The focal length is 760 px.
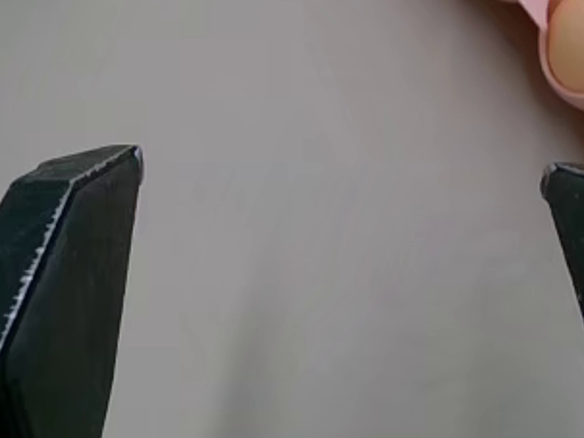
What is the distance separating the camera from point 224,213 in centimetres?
21.4

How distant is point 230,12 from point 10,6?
0.070m

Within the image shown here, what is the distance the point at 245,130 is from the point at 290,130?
1.3 cm

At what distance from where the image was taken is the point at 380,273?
0.212 meters

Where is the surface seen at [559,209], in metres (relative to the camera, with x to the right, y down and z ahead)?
(0.035, -0.001, 0.101)

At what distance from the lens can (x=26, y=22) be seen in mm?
234

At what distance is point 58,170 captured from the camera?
81mm

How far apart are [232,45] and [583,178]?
15.9cm

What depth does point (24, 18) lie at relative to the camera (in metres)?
0.234

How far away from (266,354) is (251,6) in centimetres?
11.0

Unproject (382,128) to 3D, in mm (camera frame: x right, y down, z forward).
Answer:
(27, -28, 229)

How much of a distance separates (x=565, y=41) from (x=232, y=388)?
5.13 inches

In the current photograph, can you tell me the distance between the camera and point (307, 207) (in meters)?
0.217

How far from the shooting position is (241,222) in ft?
0.700

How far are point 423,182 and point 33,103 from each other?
0.386 feet

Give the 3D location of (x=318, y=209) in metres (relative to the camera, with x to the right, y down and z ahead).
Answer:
(0.008, -0.003, 0.217)

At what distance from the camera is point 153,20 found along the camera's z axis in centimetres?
23.5

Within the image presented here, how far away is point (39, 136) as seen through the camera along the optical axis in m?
0.222
